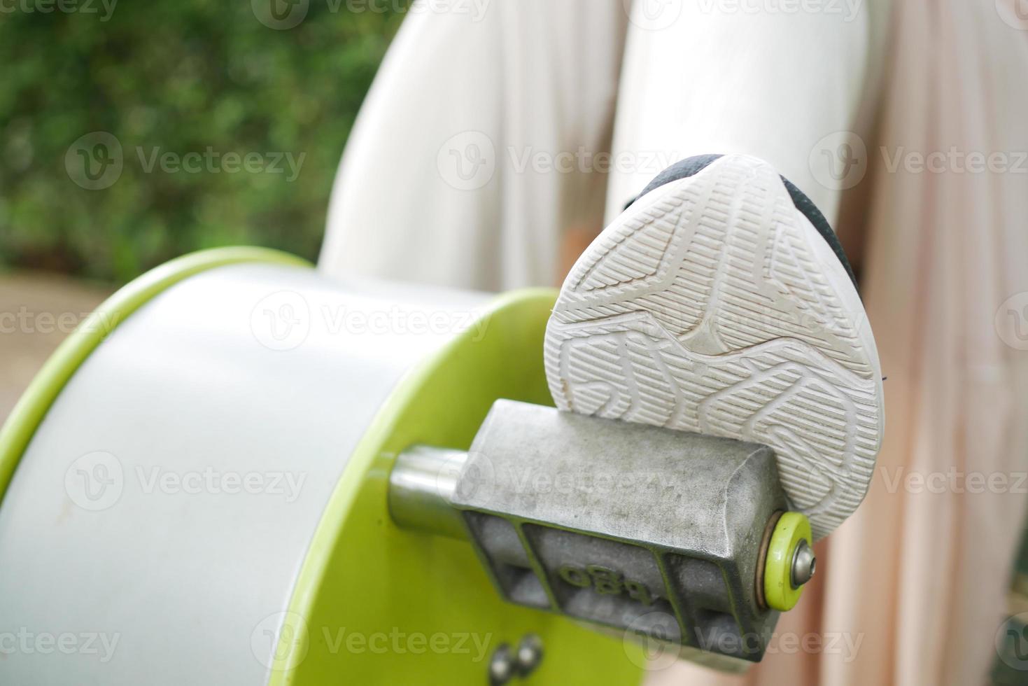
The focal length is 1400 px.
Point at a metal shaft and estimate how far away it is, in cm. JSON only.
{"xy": [427, 491], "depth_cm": 45.4}
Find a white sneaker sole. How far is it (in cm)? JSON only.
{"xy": [727, 331], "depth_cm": 40.9}
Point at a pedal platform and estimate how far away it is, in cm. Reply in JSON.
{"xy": [618, 523], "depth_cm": 42.2}
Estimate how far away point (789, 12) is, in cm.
50.2
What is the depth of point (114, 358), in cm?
51.5
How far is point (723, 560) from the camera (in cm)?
40.9
